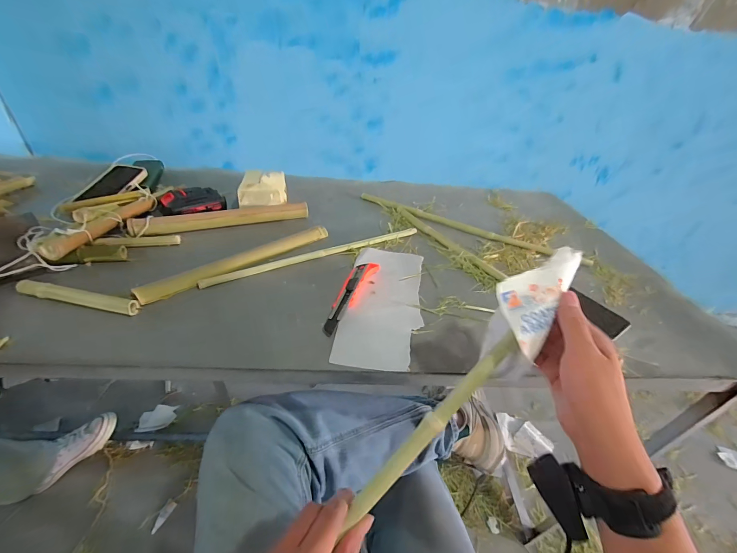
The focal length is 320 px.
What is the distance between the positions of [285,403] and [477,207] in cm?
64.1

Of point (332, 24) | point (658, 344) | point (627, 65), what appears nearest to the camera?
point (658, 344)

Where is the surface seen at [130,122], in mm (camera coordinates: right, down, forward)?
(-859, -555, 1157)

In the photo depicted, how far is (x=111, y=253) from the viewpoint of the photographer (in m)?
0.527

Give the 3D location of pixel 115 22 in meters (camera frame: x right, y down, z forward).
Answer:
(-0.794, -0.799, 1.007)

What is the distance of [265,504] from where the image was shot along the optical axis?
1.392ft

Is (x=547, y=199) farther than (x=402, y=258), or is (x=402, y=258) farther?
(x=547, y=199)

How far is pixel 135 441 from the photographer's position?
3.247 feet

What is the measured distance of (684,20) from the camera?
3.432 feet

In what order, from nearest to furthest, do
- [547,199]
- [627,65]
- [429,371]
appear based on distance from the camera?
[429,371], [547,199], [627,65]

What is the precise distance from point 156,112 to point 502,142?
1.311 meters

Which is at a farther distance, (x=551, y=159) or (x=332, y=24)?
(x=551, y=159)

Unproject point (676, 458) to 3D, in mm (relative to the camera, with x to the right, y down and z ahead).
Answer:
(1156, 682, 1203)

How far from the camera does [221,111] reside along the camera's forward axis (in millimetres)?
1141

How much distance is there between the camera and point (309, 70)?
108.6cm

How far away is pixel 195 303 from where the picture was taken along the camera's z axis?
47.1 cm

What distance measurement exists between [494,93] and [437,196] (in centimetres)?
65.0

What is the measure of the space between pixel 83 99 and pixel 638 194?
2.160 meters

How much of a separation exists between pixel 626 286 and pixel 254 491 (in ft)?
2.306

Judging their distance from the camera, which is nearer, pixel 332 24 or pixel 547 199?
pixel 547 199

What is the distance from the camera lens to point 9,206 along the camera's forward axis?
0.620 m

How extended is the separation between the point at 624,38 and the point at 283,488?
1594 mm

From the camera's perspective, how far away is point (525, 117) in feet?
4.075
